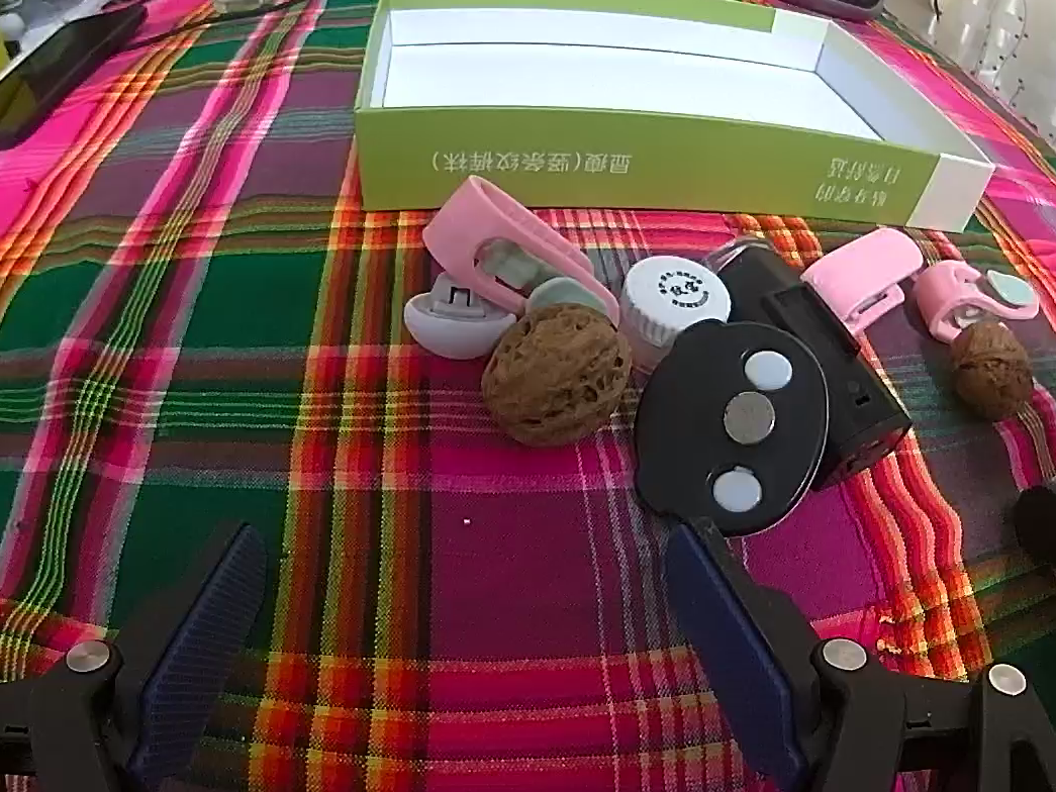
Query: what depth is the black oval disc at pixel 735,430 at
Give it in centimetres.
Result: 11.2cm
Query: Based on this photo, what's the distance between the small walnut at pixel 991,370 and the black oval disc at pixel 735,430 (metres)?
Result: 0.093m
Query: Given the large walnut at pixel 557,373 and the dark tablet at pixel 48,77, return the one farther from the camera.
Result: The dark tablet
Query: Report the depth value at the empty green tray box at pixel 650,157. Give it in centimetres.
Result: 17.3cm
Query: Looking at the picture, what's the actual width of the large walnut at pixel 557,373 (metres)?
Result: 0.028m
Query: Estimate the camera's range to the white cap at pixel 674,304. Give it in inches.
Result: 5.5in
